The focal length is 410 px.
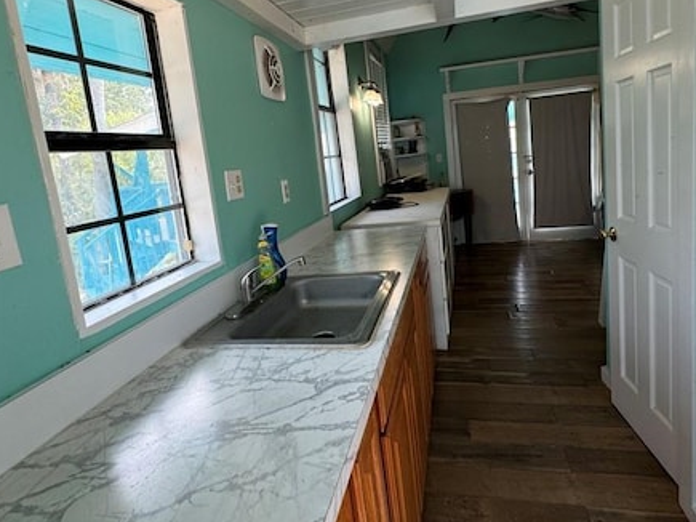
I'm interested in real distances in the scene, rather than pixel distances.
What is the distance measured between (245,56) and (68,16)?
741 mm

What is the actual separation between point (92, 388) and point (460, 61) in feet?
17.4

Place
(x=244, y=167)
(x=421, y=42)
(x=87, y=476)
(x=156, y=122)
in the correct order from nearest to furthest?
(x=87, y=476) → (x=156, y=122) → (x=244, y=167) → (x=421, y=42)

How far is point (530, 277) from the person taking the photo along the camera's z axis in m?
4.04

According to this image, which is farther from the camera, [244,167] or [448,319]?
[448,319]

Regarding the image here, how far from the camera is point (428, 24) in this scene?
2077 millimetres

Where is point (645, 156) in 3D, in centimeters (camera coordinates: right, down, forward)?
(113, -40, 147)

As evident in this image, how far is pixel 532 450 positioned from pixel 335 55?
300 centimetres

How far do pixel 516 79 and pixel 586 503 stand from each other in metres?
4.75

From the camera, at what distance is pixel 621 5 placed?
59.1 inches

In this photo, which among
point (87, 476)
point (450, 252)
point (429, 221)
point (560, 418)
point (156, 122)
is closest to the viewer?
point (87, 476)

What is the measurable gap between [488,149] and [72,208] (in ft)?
16.6

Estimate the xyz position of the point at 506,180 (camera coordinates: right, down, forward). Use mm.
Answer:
(2123, -1109, 5279)

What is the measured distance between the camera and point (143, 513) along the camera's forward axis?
0.68m

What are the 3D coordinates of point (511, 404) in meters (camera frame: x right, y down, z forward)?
(0.85, 0.72, 2.19)

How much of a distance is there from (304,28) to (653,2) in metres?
1.64

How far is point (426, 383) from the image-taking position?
1895 millimetres

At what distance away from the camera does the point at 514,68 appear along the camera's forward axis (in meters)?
4.83

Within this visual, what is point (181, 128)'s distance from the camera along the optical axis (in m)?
1.39

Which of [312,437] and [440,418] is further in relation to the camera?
[440,418]

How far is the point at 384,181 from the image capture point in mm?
4637

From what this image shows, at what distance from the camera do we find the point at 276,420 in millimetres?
855

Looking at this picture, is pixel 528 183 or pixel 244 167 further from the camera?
pixel 528 183
